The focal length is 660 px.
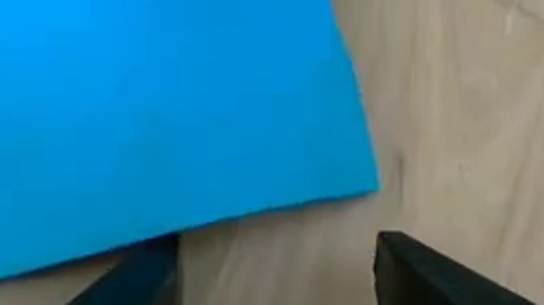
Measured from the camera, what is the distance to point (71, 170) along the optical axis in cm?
10.7

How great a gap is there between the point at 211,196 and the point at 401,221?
0.116ft

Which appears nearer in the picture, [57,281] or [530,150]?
[57,281]

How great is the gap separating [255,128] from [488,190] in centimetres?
4.6

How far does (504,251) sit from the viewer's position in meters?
0.124

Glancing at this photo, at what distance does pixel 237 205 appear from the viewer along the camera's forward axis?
11.1 centimetres

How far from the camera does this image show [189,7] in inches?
4.66

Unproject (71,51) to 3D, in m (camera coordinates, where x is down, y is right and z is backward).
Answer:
(-0.018, -0.035, -0.111)

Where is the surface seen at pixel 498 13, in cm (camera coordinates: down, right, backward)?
(-2.9, 4.7, -14.0)

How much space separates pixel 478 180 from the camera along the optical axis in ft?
0.417

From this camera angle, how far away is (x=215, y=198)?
0.111 m

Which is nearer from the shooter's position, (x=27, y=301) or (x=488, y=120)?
(x=27, y=301)

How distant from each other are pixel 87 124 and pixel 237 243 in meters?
0.033

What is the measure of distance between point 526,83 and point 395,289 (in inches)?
2.45

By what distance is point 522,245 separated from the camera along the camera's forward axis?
125 mm

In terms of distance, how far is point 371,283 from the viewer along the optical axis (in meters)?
0.116

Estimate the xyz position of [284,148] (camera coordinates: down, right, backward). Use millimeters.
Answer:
(-1, 2, -116)

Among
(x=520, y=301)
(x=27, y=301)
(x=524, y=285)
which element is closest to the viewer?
(x=520, y=301)

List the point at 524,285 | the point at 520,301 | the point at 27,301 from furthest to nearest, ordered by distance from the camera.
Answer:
the point at 524,285, the point at 27,301, the point at 520,301

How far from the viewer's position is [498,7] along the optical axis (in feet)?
0.460

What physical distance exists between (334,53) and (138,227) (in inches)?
1.92

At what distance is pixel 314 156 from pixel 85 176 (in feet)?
0.131
